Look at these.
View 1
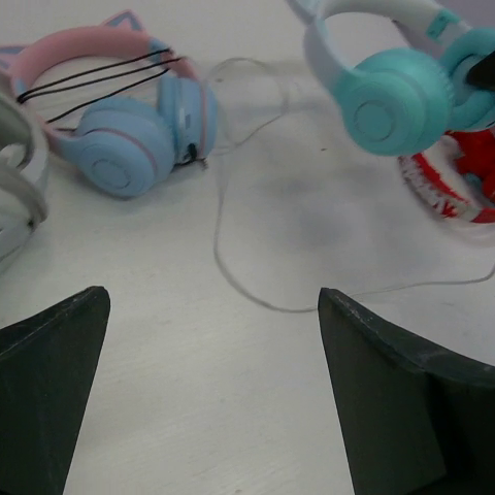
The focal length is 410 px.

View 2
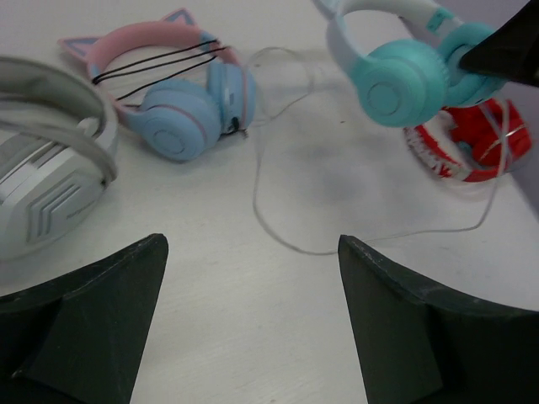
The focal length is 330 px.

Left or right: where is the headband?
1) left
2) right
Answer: 2)
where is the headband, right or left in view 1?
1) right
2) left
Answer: 1)
